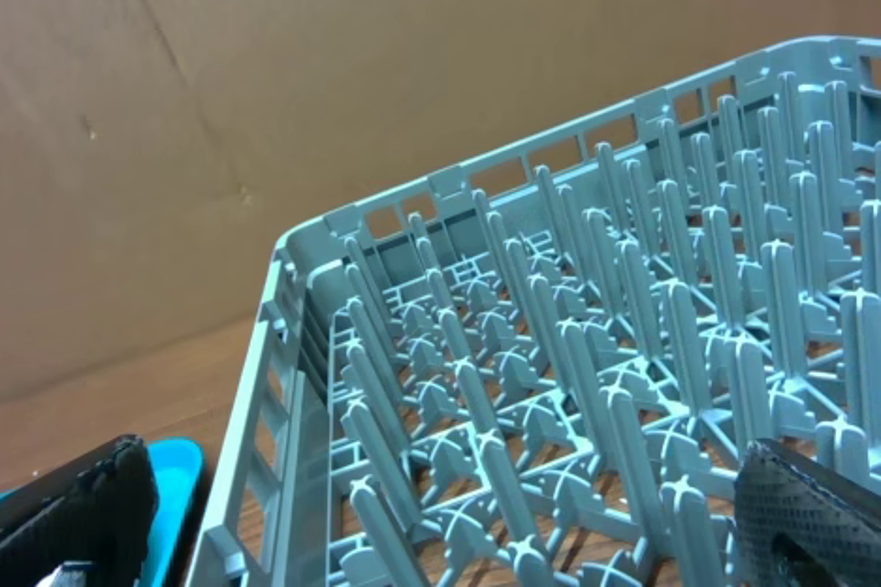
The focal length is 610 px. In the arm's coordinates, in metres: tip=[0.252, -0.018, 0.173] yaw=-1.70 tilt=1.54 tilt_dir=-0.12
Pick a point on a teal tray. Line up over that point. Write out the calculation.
Teal tray: at (177, 463)
Spot straight below the gripper: below the picture
Offset right in the picture ≈ -0.263 m
Offset up in the picture ≈ 0.247 m
Picture right, in the arm's axes = (cos(yaw), sin(yaw)) = (cos(-1.70), sin(-1.70)) = (-0.129, -0.992)
Picture up, in the arm's axes = (-sin(yaw), cos(yaw)) = (0.992, -0.129)
Move = offset right * picture right + offset up * picture up = -0.263 * (-0.129, -0.992) + 0.247 * (0.992, -0.129) = (0.279, 0.229) m
Target = tip + move = (0.252, -0.018) + (0.279, 0.229) = (0.531, 0.211) m
Length of the move = sqrt(0.279^2 + 0.229^2) = 0.361 m
Lined up to begin with (within 0.02 m)? 0.361 >= 0.02, so no
